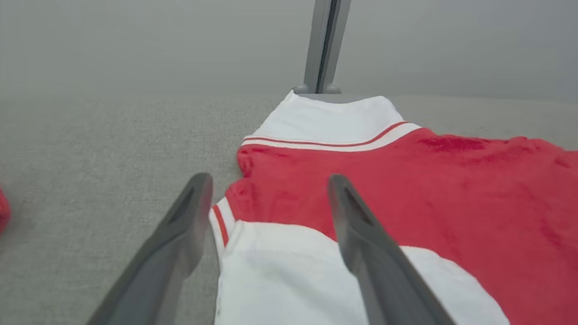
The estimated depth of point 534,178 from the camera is 24 cm.
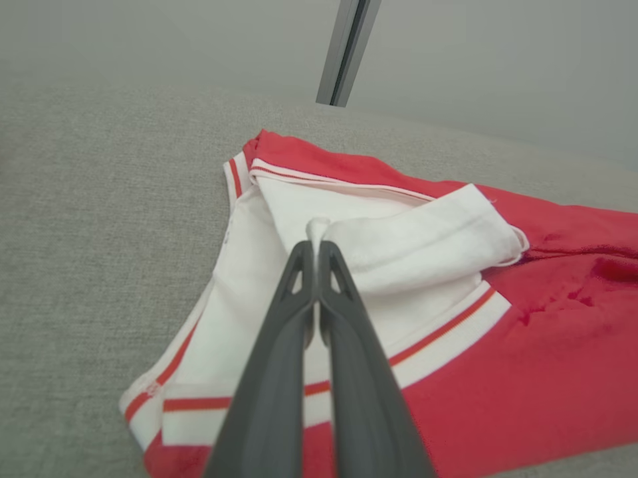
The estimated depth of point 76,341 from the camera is 13 cm.
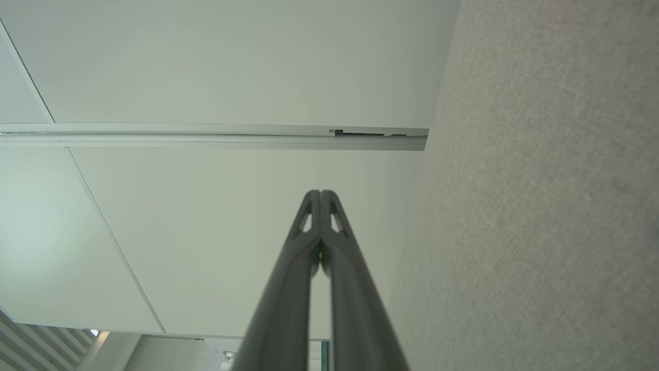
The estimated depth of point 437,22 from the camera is 55 cm.
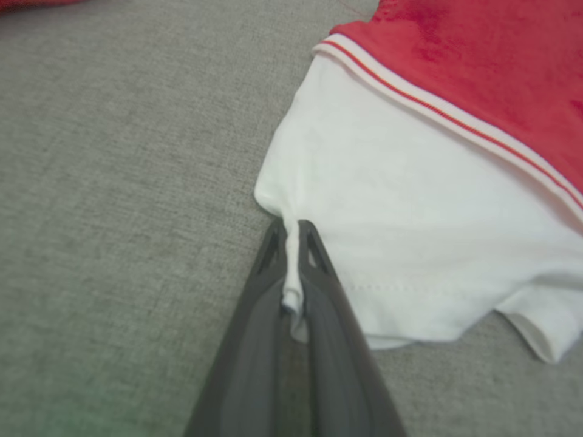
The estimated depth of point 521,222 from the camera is 11 cm.
